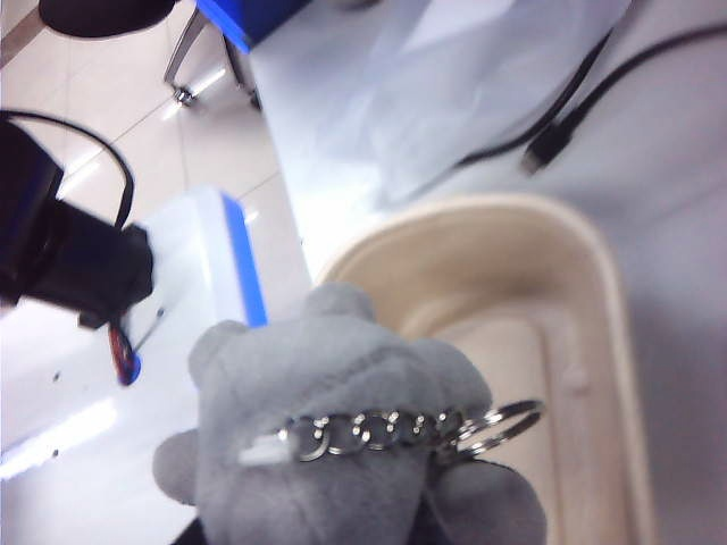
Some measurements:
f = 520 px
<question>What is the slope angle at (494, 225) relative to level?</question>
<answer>69 degrees</answer>
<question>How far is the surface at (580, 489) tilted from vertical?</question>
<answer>87 degrees</answer>
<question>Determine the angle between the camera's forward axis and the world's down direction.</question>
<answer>36 degrees</answer>
